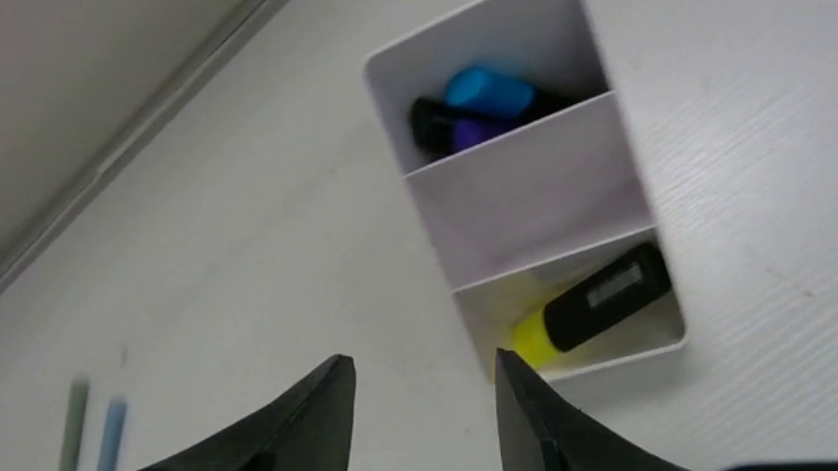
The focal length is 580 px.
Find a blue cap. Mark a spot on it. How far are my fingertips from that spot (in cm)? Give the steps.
Where the fingertips would meet: at (424, 365), depth ≈ 14.9 cm
Blue cap: at (479, 90), depth ≈ 25.4 cm
Forward = object depth − fingertip depth = 25.4 − 14.9 = 10.5 cm
Right of the fingertips ≈ 2.0 cm
Down from the fingertips ≈ -10.6 cm
Straight-line distance = √(forward² + right² + down²) = √(10.5² + 2.0² + (-10.6)²) = 15.1 cm
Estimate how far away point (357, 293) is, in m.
0.39
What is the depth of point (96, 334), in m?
0.48
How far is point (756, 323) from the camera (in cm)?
29.6
